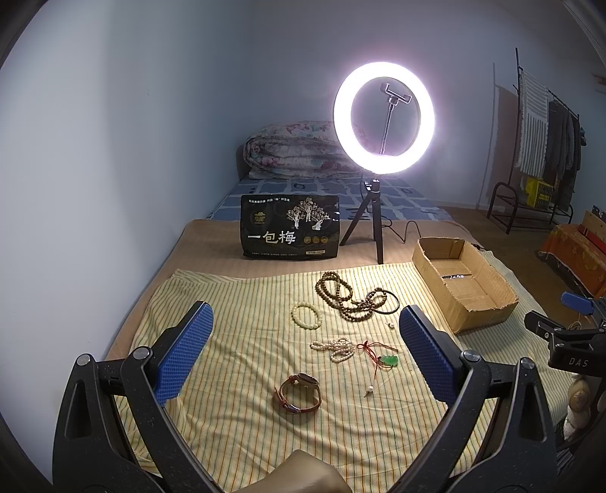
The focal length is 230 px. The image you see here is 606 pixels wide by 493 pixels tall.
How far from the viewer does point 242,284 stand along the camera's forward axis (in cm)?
46.7

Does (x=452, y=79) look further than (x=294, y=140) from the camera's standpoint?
Yes

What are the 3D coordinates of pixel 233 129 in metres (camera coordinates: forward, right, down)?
(1.086, -0.368, -0.573)

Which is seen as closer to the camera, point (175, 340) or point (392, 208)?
point (175, 340)

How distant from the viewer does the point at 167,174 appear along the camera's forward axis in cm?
54.1

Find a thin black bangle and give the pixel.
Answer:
(394,303)

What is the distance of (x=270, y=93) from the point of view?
1391mm

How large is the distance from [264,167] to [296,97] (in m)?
0.642

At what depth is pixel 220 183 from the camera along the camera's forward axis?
97.1 centimetres

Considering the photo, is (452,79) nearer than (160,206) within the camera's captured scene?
No

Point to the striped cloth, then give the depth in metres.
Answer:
(235, 417), 0.228 metres

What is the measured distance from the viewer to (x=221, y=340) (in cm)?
34.0

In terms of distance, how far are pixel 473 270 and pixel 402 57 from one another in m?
1.693

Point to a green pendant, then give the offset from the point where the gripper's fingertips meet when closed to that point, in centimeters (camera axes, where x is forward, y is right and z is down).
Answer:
(390,360), offset (17.9, 13.4, 15.2)

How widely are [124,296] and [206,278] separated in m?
0.192

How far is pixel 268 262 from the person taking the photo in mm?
545

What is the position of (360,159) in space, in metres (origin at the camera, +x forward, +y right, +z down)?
(0.469, 0.120, -0.169)

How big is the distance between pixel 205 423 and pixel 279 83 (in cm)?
174.3

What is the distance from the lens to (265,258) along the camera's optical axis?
1.836 feet

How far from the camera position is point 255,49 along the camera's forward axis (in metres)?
1.213
